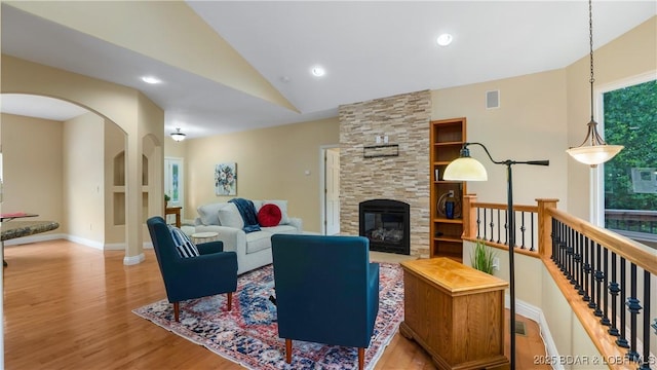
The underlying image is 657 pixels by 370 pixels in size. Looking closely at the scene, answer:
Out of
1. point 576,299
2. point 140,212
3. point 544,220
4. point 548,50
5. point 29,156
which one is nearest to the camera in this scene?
point 576,299

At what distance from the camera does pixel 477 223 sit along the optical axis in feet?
11.2

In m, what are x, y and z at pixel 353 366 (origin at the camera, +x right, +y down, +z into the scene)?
(0.17, 1.25, 2.01)

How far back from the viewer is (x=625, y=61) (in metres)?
2.98

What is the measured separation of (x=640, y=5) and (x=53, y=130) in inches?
380

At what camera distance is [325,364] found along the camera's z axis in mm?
2033

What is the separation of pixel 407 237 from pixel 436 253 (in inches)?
21.4

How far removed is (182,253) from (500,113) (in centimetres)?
444

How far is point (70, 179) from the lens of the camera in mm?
6289

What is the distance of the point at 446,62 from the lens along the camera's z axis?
13.4 feet

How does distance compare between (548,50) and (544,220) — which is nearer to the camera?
(544,220)

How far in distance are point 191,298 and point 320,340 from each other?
1.32 m

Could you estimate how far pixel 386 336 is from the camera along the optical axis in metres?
2.39

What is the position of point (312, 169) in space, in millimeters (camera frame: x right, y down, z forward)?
(-364, -364, 6648)

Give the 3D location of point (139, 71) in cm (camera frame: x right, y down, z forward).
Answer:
(-240, -144, 368)

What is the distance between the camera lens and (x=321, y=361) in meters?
2.07

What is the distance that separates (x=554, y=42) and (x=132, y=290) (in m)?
5.78

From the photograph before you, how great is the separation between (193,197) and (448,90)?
305 inches

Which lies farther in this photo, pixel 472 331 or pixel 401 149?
pixel 401 149

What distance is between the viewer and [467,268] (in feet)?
7.31

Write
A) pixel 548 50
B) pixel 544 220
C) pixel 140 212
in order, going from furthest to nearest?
1. pixel 140 212
2. pixel 548 50
3. pixel 544 220

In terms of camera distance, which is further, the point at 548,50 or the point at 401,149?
the point at 401,149

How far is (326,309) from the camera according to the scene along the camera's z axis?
1.90m
